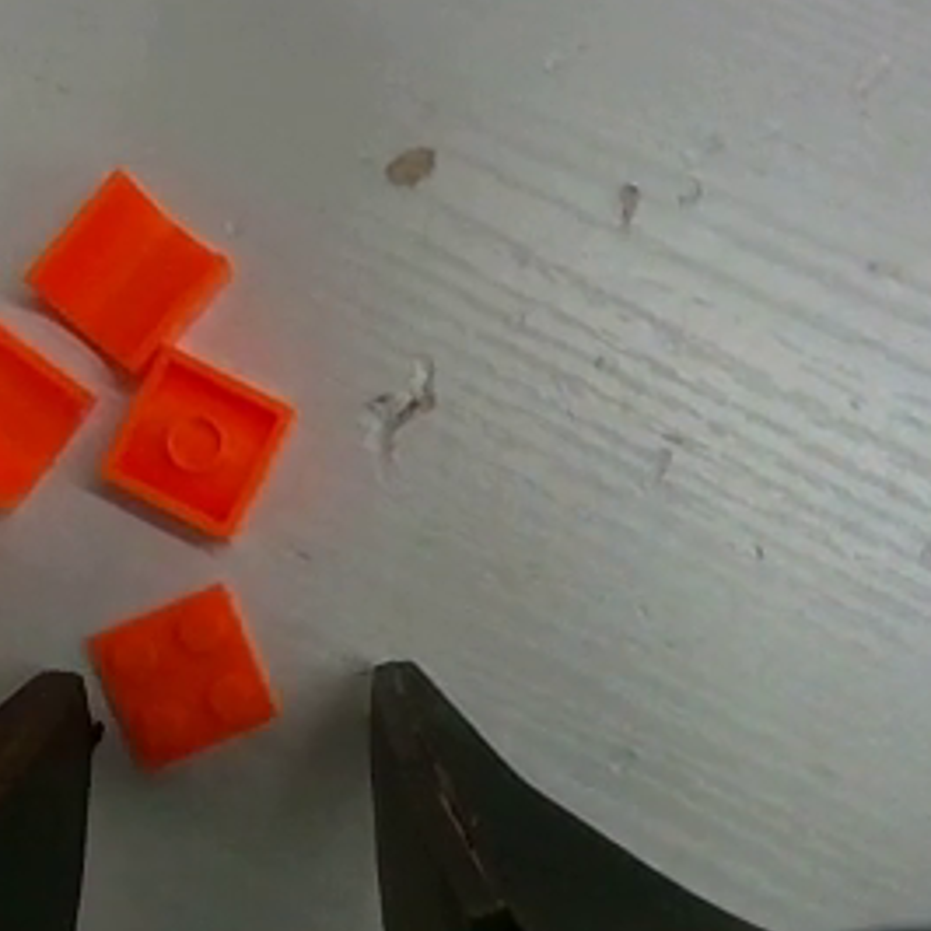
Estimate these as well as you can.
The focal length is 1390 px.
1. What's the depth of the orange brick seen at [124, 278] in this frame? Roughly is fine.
0.15 m
